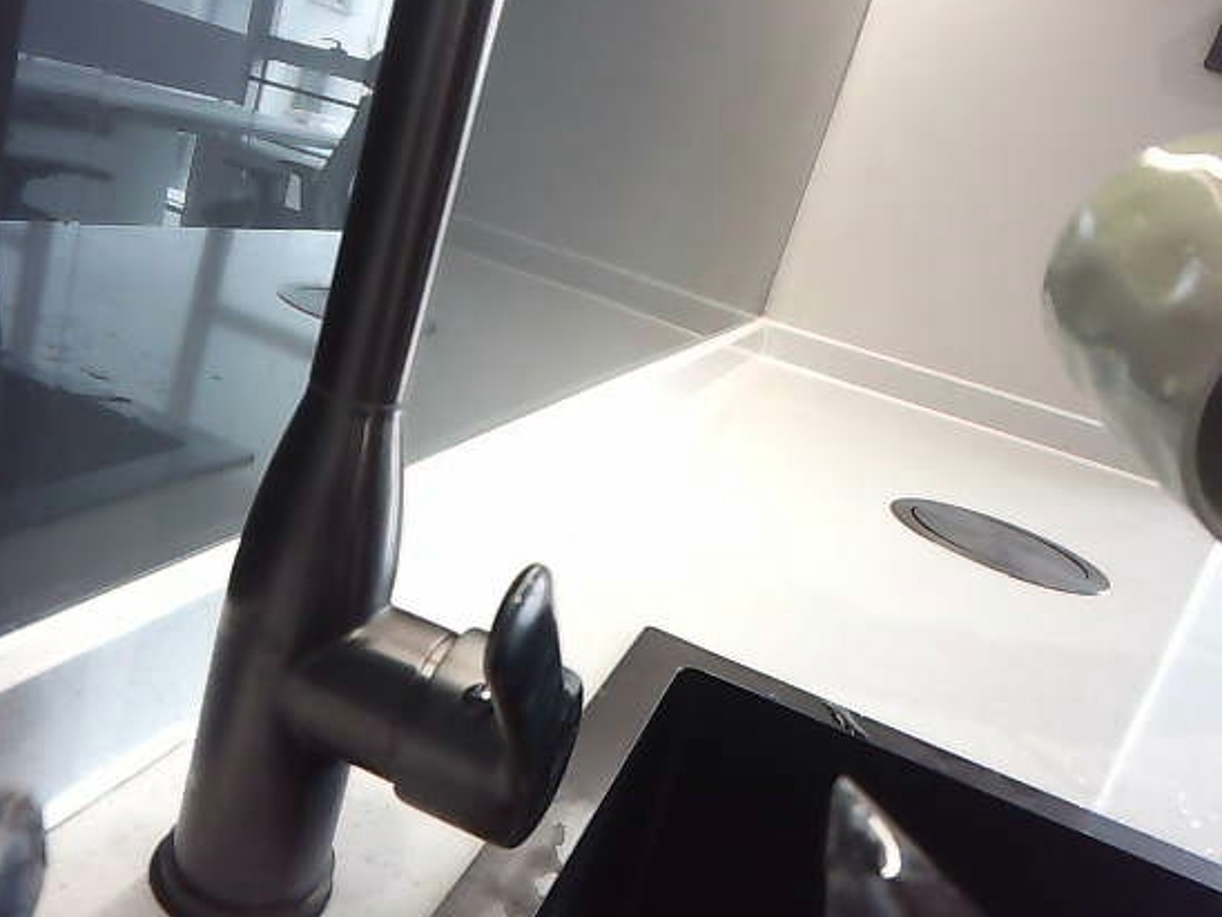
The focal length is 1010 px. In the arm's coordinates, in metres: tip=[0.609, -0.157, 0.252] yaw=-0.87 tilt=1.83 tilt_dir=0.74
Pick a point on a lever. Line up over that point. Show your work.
Lever: at (522, 674)
Spot straight below the gripper: below the picture
Gap right in the picture: about 0.013 m
Gap up in the picture: about 0.079 m
Picture right, in the arm's axes = (cos(yaw), sin(yaw)) = (cos(-0.87), sin(-0.87)) = (0.645, -0.764)
Picture up, in the arm's axes = (-sin(yaw), cos(yaw)) = (0.764, 0.645)
Move = gap right * picture right + gap up * picture up = 0.013 * (0.645, -0.764) + 0.079 * (0.764, 0.645) = (0.069, 0.041) m
Target = tip + move = (0.609, -0.157) + (0.069, 0.041) = (0.678, -0.116) m
Length of the move = sqrt(0.069^2 + 0.041^2) = 0.080 m
Lined up before the move (within 0.02 m)? 0.080 >= 0.02, so no
